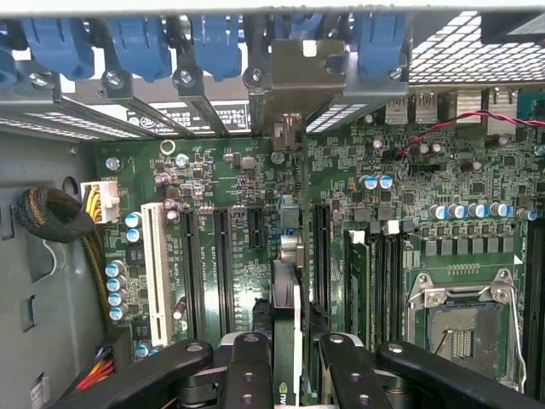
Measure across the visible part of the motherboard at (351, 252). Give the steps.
Physical size: about 27.7 cm
Edges: (107, 254), (531, 252)
Size in the image = sqrt((531 - 107)^2 + (254 - 252)^2) = 424 px
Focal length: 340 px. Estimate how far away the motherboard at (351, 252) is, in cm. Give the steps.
Depth = focal length * physical size / size in the image = 340 * 27.7 / 424 = 22.2 cm
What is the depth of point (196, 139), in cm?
20.3
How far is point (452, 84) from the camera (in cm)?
17.3
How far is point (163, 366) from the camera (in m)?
0.09
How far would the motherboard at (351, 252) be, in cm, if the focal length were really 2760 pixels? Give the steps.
Depth = focal length * physical size / size in the image = 2760 * 27.7 / 424 = 180.3 cm
